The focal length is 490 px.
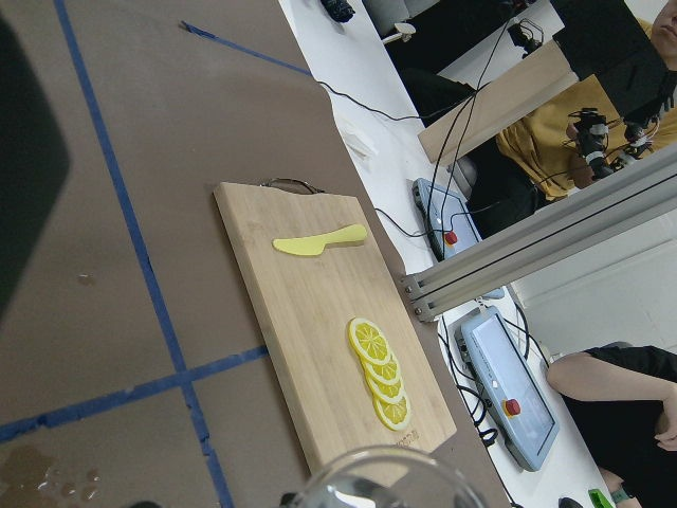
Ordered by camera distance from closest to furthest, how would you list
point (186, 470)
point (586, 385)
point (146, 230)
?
1. point (186, 470)
2. point (146, 230)
3. point (586, 385)

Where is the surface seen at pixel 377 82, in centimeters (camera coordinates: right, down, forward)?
(9.9, -45.4, 130.3)

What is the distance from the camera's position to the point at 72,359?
1.066ft

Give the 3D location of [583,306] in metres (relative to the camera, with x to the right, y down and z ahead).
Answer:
(1.163, 0.258, 2.335)

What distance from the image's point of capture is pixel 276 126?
0.642 m

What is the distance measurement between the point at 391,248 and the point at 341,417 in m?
0.302

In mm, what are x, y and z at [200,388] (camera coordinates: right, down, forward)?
(-110, 108, 385)

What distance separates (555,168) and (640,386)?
0.752 m

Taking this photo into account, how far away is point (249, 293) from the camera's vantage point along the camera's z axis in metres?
0.466

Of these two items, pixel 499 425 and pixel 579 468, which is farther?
pixel 579 468

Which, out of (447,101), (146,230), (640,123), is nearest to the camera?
(146,230)

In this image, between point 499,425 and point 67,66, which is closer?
point 67,66

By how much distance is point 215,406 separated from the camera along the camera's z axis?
387mm

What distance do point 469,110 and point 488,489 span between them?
36.80 inches

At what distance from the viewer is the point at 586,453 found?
1196mm

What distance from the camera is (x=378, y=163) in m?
1.074

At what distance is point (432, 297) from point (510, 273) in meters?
0.109

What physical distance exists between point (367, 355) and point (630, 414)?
0.993 meters

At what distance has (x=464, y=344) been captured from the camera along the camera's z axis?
94.4 centimetres

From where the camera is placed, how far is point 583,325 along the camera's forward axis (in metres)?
2.343

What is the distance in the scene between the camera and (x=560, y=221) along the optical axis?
0.562m

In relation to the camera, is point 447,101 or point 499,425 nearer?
point 499,425

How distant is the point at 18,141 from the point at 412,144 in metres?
1.031
